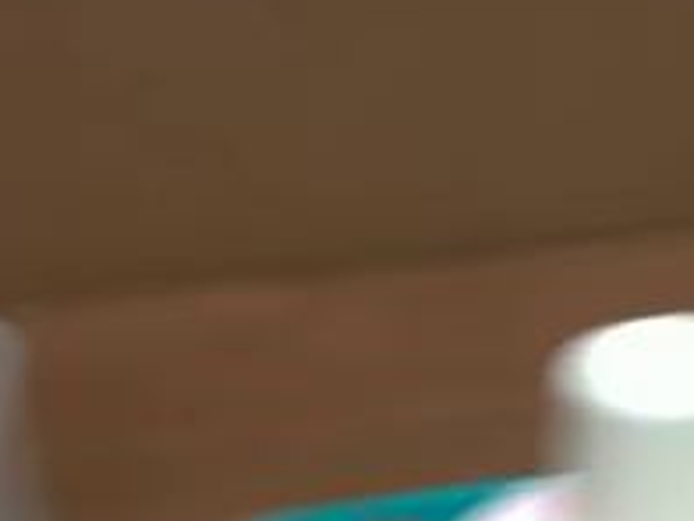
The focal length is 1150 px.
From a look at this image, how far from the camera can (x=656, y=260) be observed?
0.586 metres

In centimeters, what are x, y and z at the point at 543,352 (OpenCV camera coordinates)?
(8.7, 4.1, 51.0)

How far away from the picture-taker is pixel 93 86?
590 mm

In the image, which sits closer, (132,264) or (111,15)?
(111,15)

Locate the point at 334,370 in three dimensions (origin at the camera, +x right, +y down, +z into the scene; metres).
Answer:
(-0.004, 0.049, 0.524)

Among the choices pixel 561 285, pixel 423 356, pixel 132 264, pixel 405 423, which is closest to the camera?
pixel 405 423

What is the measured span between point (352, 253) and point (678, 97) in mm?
186

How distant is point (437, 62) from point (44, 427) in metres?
0.243

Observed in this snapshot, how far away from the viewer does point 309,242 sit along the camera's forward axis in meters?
0.617

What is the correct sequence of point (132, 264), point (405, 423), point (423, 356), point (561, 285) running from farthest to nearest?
point (132, 264)
point (561, 285)
point (423, 356)
point (405, 423)

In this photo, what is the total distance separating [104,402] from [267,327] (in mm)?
83

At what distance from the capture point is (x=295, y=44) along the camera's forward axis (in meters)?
0.578

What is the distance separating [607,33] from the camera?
0.570 metres

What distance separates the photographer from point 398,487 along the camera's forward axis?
433 millimetres

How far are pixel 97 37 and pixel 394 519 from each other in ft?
0.960

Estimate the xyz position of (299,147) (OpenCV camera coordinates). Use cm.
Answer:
(-2.0, -5.5, 59.8)

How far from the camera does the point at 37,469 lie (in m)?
0.485

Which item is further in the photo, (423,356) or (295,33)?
(295,33)

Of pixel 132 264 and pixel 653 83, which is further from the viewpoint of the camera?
pixel 132 264

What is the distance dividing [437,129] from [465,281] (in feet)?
0.253

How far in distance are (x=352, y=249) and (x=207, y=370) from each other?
114mm

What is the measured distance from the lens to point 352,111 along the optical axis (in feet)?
1.936

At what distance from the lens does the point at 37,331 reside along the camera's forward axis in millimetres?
605
